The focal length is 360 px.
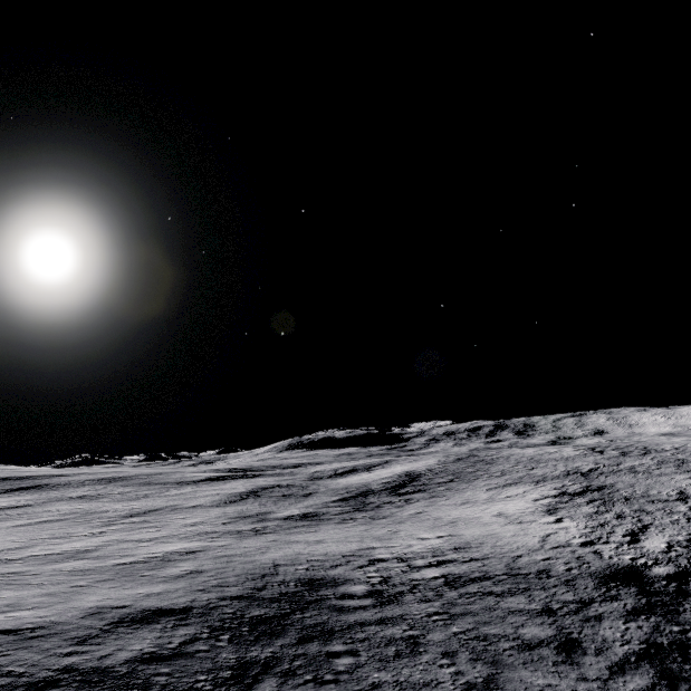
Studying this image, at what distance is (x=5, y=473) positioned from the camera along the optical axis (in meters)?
77.0

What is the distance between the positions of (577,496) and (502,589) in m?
21.7

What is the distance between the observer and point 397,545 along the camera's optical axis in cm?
2022

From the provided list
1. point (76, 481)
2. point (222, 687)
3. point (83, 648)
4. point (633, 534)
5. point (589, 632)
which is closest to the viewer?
point (222, 687)

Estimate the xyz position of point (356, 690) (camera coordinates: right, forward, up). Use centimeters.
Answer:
(26, 854, -824)

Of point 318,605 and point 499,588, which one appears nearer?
point 318,605

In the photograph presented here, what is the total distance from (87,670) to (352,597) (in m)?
8.20

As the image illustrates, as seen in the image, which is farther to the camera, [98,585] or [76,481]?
[76,481]

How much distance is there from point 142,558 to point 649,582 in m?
22.5

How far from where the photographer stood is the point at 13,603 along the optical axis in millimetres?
12558

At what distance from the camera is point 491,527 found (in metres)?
23.1

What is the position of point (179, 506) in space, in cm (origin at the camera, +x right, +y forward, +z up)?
(-1674, 3608, -1642)

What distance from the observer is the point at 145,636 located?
10.6m

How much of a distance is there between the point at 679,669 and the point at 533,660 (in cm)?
353

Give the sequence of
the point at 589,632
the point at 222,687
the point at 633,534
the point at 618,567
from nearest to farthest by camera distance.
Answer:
the point at 222,687, the point at 589,632, the point at 618,567, the point at 633,534

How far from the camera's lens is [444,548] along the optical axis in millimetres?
19213

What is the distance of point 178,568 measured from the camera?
54.5ft

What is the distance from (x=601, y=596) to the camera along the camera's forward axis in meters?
13.1

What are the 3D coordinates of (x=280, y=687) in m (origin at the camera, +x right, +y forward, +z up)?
(-1.54, 8.56, -8.19)

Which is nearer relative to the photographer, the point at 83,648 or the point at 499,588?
the point at 83,648

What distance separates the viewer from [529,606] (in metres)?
12.6

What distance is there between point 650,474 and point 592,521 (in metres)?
17.9

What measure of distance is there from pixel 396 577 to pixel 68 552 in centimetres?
1773
